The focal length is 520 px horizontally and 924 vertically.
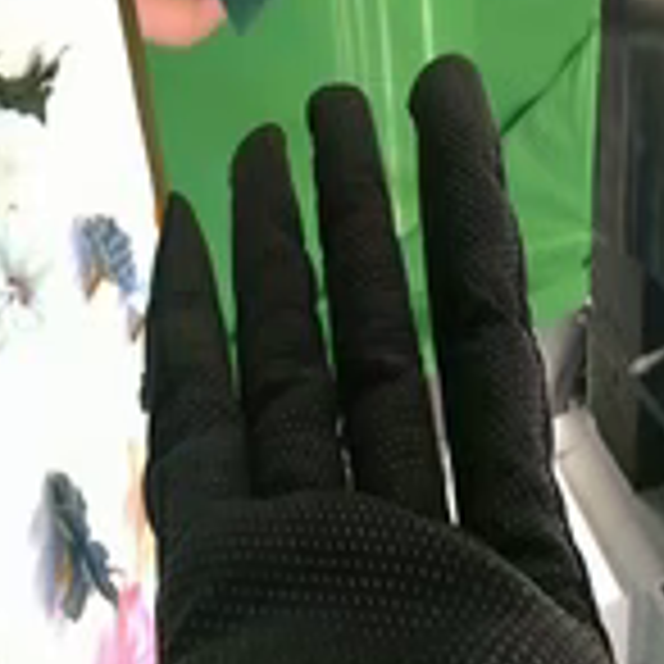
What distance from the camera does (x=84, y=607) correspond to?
0.25 m

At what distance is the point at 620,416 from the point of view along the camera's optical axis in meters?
3.00

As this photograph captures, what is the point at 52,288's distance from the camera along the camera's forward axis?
0.854 ft

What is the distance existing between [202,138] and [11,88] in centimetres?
116.1

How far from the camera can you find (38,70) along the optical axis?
0.890 ft

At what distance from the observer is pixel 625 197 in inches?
93.74

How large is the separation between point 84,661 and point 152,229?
223 millimetres

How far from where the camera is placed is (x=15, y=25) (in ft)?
0.83

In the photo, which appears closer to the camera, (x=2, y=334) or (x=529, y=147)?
(x=2, y=334)

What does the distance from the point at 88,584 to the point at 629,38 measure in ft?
8.41

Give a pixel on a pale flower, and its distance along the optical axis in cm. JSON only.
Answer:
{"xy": [2, 266], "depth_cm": 22.2}

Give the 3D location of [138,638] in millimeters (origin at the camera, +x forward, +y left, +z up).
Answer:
(291, 107, -95)

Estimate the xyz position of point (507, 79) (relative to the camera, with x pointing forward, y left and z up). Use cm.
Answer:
(137.4, -47.8, 38.8)

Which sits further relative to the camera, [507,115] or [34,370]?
[507,115]

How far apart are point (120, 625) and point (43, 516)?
0.07m

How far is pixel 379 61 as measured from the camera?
1.34 m

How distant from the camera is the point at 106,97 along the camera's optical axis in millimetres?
363

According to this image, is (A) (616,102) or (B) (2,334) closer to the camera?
(B) (2,334)
